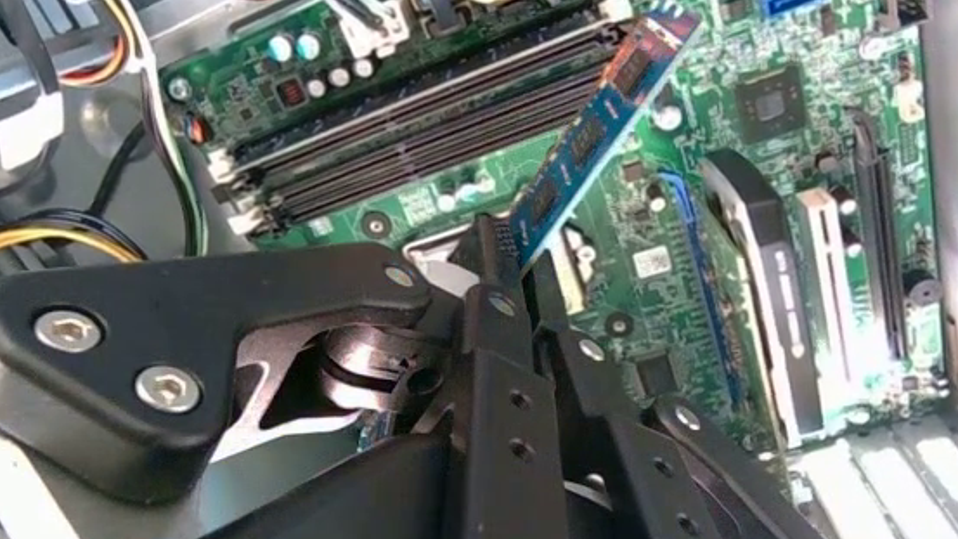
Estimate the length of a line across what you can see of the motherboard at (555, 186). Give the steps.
True span ≈ 25.4 cm
Opposite edges: (217, 193), (931, 179)
Span in the image = √((931 - 217)² + (193 - 179)²) = 714 px
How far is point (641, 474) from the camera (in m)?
0.092
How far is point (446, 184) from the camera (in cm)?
25.7
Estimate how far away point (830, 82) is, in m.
0.228
